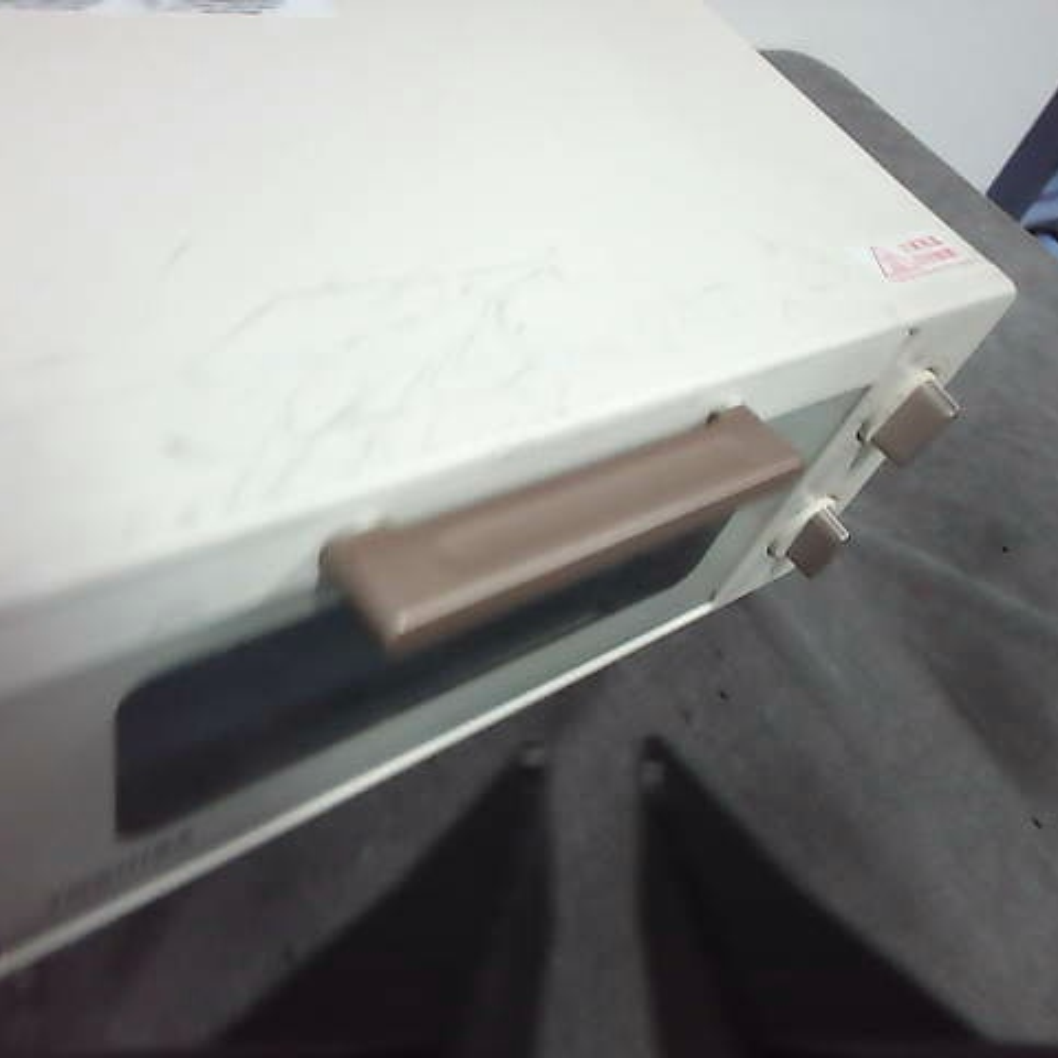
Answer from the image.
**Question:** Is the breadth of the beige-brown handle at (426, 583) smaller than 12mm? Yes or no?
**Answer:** No.

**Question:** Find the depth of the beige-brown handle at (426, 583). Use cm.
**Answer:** ~21.1cm.

